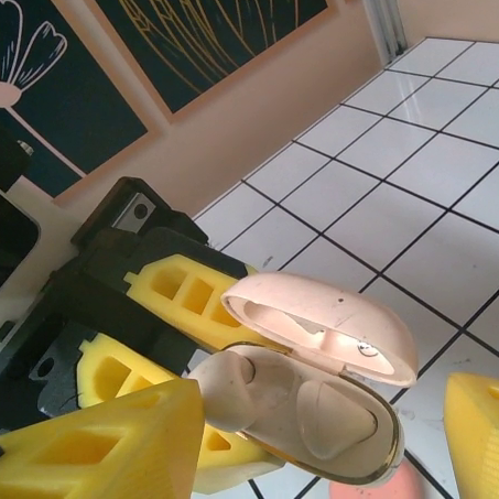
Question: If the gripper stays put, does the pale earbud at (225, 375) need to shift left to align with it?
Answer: No.

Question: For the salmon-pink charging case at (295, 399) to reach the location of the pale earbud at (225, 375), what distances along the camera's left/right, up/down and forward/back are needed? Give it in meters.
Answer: Left 0.016 meters, then up 0.007 meters, then back 0.005 meters.

